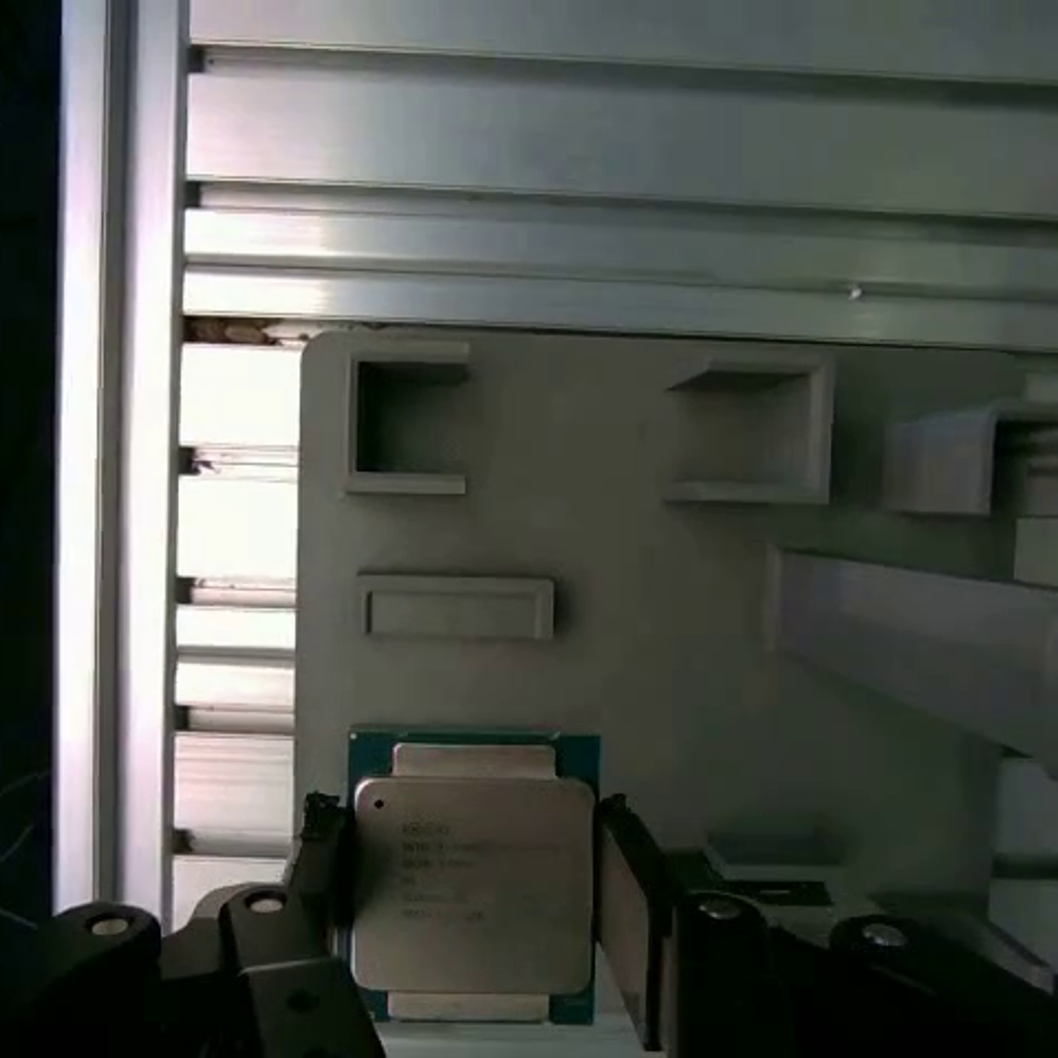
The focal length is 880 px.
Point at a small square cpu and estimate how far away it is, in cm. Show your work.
Location: (472, 920)
Endpoints: (355, 874), (591, 878)
Apparent span = √((591 - 355)² + (878 - 874)²) = 236 px
Actual span ≈ 4.1 cm
Distance from the camera = focal length · actual span / apparent span = 880 · 4.1 / 236 = 15.3 cm
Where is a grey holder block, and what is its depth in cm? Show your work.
Location: (1010, 457)
Endpoints: (986, 513), (989, 403)
Apparent span = √((989 - 986)² + (513 - 403)²) = 110 px
Actual span ≈ 2.8 cm
Distance from the camera = focal length · actual span / apparent span = 880 · 2.8 / 110 = 22.4 cm
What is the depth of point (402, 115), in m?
0.26
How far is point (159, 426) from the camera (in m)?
0.26
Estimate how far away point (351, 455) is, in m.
0.22
